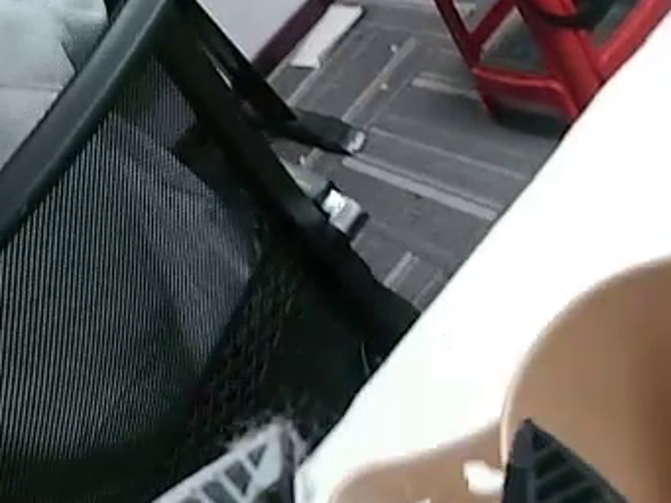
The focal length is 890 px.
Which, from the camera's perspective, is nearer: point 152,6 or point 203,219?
point 152,6

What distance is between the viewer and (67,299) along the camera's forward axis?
62.6cm

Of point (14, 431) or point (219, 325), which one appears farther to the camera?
point (219, 325)

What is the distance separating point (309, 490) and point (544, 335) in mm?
294

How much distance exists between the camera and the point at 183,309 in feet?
2.295

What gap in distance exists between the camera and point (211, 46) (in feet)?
6.558

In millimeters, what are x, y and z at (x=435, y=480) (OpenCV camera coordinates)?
(30, 68, 262)

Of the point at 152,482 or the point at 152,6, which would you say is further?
the point at 152,482

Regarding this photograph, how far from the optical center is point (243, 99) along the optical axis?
6.963ft

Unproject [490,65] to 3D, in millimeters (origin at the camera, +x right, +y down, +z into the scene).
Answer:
(305, -364, 1762)

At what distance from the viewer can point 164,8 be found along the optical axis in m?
0.510

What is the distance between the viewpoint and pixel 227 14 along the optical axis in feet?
7.348

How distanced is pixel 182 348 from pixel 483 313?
1.021ft

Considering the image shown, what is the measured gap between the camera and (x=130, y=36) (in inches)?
19.65

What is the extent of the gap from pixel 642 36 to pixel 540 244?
123.3cm

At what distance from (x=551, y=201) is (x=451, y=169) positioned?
1.257 meters

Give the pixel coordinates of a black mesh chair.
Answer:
(10, 352)

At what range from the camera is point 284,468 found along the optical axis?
12.1 cm
